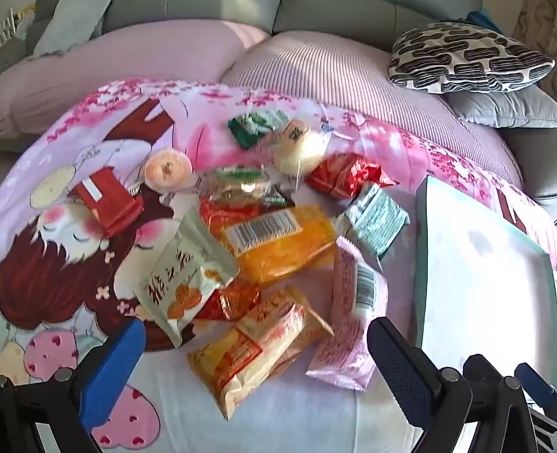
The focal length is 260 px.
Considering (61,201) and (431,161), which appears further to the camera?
(431,161)

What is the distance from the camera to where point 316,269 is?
222 mm

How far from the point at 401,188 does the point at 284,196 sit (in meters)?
0.16

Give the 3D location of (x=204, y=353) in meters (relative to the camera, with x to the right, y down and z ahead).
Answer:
(-0.045, 0.080, 0.146)

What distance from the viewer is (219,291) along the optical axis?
171 mm

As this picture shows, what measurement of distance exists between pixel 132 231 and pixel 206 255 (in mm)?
103

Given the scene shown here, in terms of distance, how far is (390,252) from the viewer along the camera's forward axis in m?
0.24

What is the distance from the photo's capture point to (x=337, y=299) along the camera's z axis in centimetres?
17.8

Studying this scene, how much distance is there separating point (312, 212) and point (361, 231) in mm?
48

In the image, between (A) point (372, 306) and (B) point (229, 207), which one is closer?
(A) point (372, 306)

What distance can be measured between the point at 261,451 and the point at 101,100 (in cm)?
50.1

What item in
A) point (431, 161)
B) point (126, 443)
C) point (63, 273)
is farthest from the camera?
point (431, 161)

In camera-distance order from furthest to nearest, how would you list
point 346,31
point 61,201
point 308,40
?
point 346,31 → point 308,40 → point 61,201

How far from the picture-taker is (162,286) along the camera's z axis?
0.17m

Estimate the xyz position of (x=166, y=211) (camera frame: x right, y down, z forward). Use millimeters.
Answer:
(-108, -15, 236)

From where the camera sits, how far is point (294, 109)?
0.35 m

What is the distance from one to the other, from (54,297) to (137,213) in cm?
11.5

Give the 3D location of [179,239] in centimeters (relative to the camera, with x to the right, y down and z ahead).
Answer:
(-7.2, 0.9, 18.2)

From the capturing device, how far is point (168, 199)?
0.802 ft

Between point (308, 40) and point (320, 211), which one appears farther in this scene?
point (308, 40)

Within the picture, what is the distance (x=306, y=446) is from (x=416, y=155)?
376mm

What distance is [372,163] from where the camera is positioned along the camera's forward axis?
247mm

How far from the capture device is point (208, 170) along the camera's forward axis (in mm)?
268
